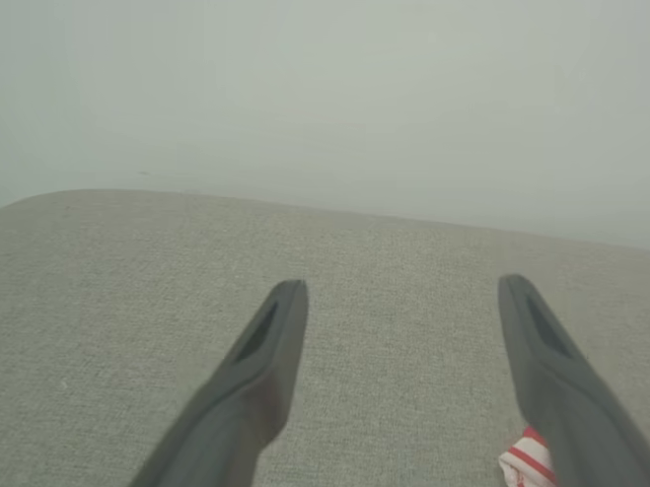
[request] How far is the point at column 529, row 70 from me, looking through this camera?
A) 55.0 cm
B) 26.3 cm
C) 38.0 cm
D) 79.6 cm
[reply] A)
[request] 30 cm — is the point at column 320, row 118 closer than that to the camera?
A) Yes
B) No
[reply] B)
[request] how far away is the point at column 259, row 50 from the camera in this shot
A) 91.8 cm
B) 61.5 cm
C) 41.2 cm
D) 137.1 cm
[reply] B)
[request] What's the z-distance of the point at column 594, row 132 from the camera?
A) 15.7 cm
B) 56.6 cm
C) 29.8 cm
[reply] B)
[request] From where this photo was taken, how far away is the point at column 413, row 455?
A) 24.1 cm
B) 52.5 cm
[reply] A)
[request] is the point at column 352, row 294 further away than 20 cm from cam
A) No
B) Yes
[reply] B)
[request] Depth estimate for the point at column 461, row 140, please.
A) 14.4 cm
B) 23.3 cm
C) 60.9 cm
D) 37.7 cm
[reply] C)
